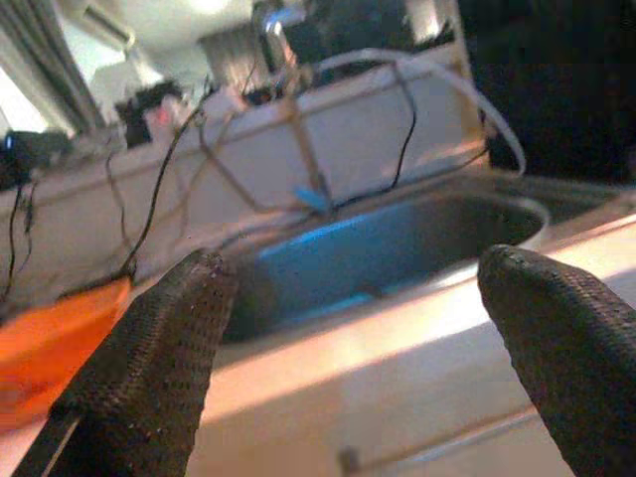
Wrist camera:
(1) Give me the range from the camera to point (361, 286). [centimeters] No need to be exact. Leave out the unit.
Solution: 74
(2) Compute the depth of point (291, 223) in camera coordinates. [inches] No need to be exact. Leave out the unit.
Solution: 32
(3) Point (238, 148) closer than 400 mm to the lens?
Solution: No
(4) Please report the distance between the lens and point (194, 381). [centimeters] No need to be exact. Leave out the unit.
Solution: 8
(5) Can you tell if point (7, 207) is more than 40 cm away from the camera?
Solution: Yes
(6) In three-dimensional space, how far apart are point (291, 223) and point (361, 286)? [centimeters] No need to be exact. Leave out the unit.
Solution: 19
